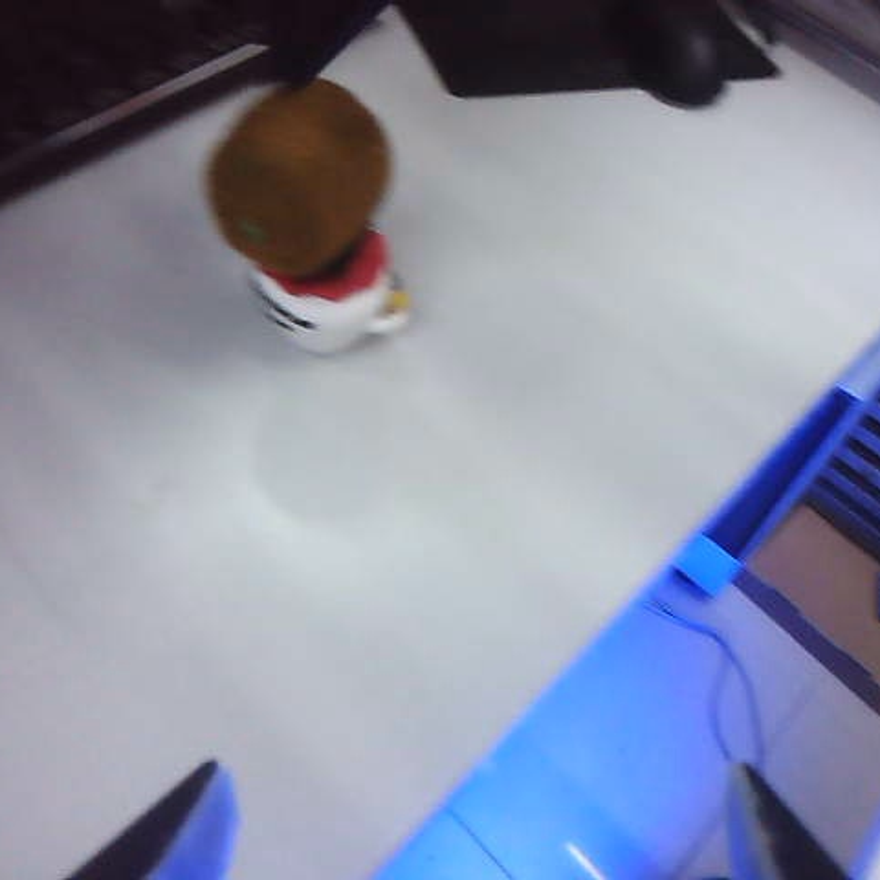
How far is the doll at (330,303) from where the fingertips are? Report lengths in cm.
25.7 cm

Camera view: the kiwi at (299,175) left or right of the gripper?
left

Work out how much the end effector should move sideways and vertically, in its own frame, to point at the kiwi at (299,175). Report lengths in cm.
left 7.6 cm, up 2.4 cm

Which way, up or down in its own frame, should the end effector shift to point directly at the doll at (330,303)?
down

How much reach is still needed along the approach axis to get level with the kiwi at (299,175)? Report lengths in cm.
21.2 cm

